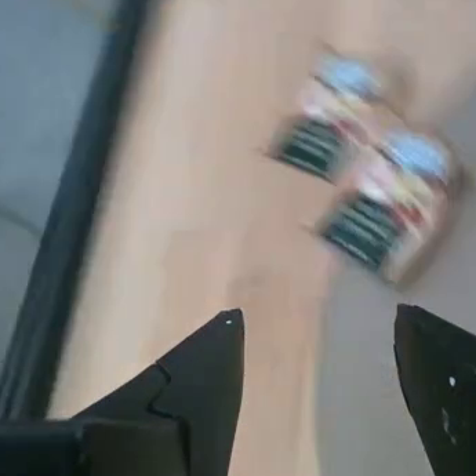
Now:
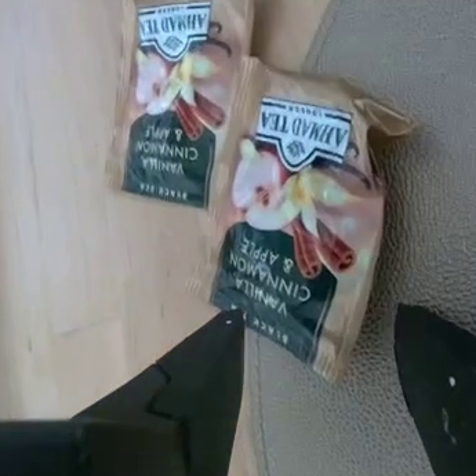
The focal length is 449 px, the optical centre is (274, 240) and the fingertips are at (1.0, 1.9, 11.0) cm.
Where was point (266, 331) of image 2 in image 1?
[356, 253]
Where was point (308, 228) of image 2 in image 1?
[402, 202]
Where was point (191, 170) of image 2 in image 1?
[331, 159]
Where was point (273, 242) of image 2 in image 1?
[377, 205]
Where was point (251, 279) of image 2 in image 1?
[354, 221]
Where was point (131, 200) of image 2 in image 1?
[281, 164]
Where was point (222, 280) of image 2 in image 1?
[335, 219]
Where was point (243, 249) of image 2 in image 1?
[355, 205]
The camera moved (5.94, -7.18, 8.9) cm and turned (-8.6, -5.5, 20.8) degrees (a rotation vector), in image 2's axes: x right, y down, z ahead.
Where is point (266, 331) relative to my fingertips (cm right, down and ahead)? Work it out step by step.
Same point in image 1: (356, 253)
Lens distortion: small
With the camera's turn undone = (356, 253) rotated by (8.6, 5.5, -20.8) degrees = (389, 147)
Disparity in y = 147 − 331 = -184 px
Pixels from centre = 147 − 240 = -93 px
Depth = (focal length × move down − pixels from centre × move ahead) ÷ disparity = (449 × (-7.18) − (-93) × 8.9) ÷ (-184) = (-3223.82 − (-827.7)) ÷ (-184) = -2396.12 ÷ (-184) = 13.0 cm
Right of the camera = (x − centre x) × depth ÷ focal length = (266 − 274) × 13.0 ÷ 449 = -0.2 cm
Down from the camera = (y − centre y) × depth ÷ focal length = (331 − 240) × 13.0 ÷ 449 = 2.6 cm
Offset = (right, down, depth) − fingertips = (-0.2, 2.6, 13.0) − (1.0, 1.9, 11.0) = (-1.2, 0.7, 2.0) cm
Between the fingers? no
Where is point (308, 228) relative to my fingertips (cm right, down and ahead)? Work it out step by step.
Same point in image 1: (402, 202)
Lens distortion: small
With the camera's turn undone = (402, 202) rotated by (8.6, 5.5, -20.8) degrees = (418, 77)
Disparity in y = 77 − 228 = -151 px
Pixels from centre = 77 − 240 = -163 px
Depth = (focal length × move down − pixels from centre × move ahead) ÷ disparity = (449 × (-7.18) − (-163) × 8.9) ÷ (-151) = (-3223.82 − (-1450.7)) ÷ (-151) = -1773.12 ÷ (-151) = 11.7 cm
Right of the camera = (x − centre x) × depth ÷ focal length = (308 − 274) × 11.7 ÷ 449 = 0.9 cm
Down from the camera = (y − centre y) × depth ÷ focal length = (228 − 240) × 11.7 ÷ 449 = -0.3 cm
Offset = (right, down, depth) − fingertips = (0.9, -0.3, 11.7) − (1.0, 1.9, 11.0) = (-0.1, -2.2, 0.7) cm
Between the fingers? no
